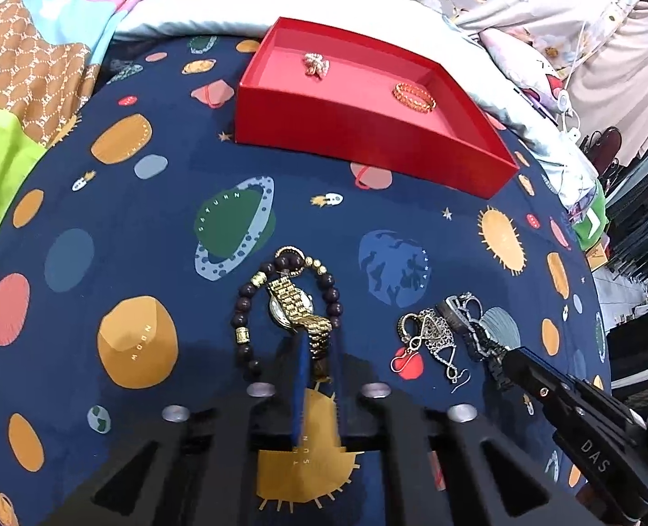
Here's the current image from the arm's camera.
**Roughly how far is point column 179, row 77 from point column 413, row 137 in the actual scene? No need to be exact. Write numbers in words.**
Twenty-four centimetres.

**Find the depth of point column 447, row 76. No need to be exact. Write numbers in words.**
Twenty-nine centimetres.

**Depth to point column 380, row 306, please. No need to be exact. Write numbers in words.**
Sixteen centimetres.

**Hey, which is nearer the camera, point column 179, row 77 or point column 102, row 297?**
Point column 102, row 297.

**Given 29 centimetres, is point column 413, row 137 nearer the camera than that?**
Yes.

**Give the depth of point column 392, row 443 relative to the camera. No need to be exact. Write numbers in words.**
Six centimetres.

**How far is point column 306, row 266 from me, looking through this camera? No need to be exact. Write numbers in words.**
Fifteen centimetres.

